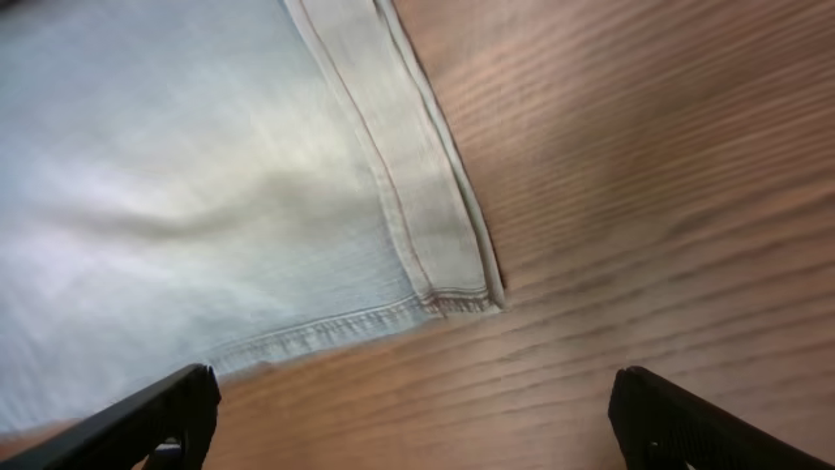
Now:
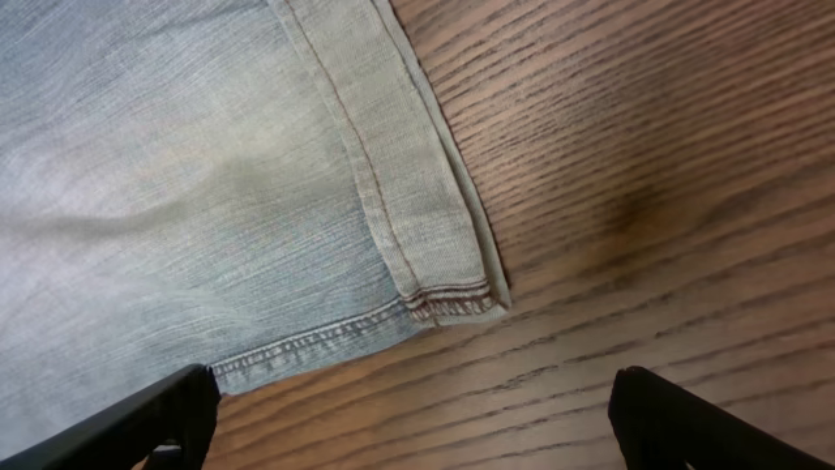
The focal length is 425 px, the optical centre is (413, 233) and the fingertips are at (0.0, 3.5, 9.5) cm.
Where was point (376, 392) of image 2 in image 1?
[400, 363]
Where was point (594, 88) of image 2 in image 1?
[584, 122]
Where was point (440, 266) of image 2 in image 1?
[448, 274]
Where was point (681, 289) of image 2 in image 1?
[650, 285]
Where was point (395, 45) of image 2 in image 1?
[418, 87]
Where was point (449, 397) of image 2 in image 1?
[461, 367]
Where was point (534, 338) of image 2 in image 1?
[530, 322]
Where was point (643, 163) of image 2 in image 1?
[622, 185]
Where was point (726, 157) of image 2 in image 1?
[689, 182]
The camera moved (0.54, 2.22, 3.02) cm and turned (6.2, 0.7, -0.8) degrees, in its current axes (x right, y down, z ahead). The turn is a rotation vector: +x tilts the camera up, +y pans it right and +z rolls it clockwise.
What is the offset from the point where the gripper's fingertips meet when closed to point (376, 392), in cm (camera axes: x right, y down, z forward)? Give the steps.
Same point in image 1: (400, 363)
Lens distortion: small
With the camera's turn undone = (400, 363) rotated by (-6.2, -0.7, 0.8) degrees = (392, 415)
Shift in y = 415 − 392 = 23 px
Pixels from centre = 415 − 233 = 182 px
Depth = (focal length × move down − pixels from centre × move ahead) / shift = (425 × 2.22 − 182 × 3.02) / 23 = (943.5 − 549.64) / 23 = 393.86 / 23 = 17.1 cm
Right of the camera = (x − centre x) × depth / focal length = (376 − 413) × 17.1 / 425 = -1.5 cm
Down from the camera = (y − centre y) × depth / focal length = (392 − 233) × 17.1 / 425 = 6.4 cm
Offset = (right, down, depth) − fingertips = (-1.5, 6.4, 17.1) − (0.0, 3.5, 9.5) = (-1.5, 2.9, 7.6) cm
Between the fingers? no
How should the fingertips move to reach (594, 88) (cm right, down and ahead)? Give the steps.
Same point in image 1: (584, 122)
Lens distortion: small
With the camera's turn undone = (584, 122) rotated by (-6.2, -0.7, 0.8) degrees = (576, 173)
Shift in y = 173 − 88 = 85 px
Pixels from centre = 173 − 233 = -60 px
Depth = (focal length × move down − pixels from centre × move ahead) / shift = (425 × 2.22 − (-60) × 3.02) / 85 = (943.5 − (-181.2)) / 85 = 1124.7 / 85 = 13.2 cm
Right of the camera = (x − centre x) × depth / focal length = (594 − 413) × 13.2 / 425 = 5.6 cm
Down from the camera = (y − centre y) × depth / focal length = (88 − 233) × 13.2 / 425 = -4.5 cm
Offset = (right, down, depth) − fingertips = (5.6, -4.5, 13.2) − (0.0, 3.5, 9.5) = (5.6, -8.0, 3.7) cm
Between the fingers? no
